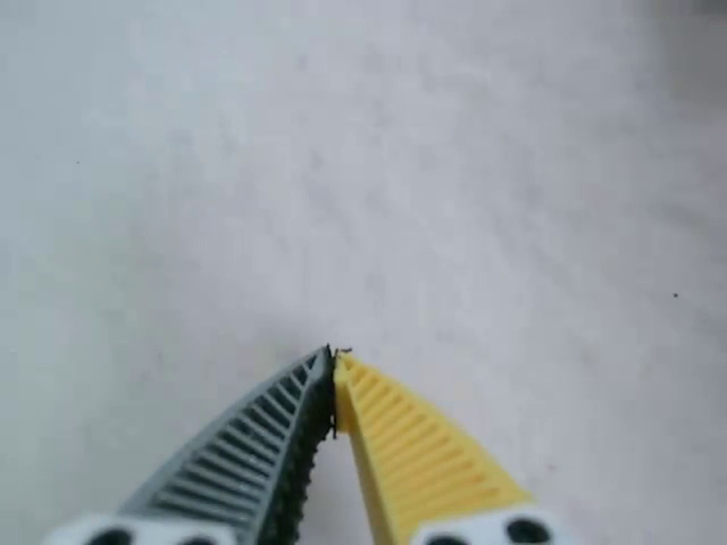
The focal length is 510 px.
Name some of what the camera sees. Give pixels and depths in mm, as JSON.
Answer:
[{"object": "white table", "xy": [454, 170], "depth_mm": 183}]

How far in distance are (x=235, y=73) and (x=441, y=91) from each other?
9.1cm

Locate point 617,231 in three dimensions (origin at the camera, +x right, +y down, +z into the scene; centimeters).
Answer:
(8.1, -1.5, 16.3)

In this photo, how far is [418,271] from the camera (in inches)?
6.96

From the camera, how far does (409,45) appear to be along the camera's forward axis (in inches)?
7.96

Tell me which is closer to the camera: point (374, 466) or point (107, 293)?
point (374, 466)

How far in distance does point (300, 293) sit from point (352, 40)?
107 millimetres

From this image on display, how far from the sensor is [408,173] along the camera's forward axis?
188mm

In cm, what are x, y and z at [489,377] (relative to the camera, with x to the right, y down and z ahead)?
(4.0, 3.1, 16.1)

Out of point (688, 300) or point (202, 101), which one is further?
point (202, 101)

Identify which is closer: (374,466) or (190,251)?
(374,466)

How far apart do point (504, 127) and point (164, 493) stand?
0.157m

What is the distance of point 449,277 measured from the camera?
0.173 meters

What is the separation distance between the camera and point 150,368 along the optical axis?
195mm

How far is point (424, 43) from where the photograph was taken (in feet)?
0.658

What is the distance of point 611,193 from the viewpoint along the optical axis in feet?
0.547

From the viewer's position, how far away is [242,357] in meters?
0.185

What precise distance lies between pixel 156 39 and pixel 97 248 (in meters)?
0.103
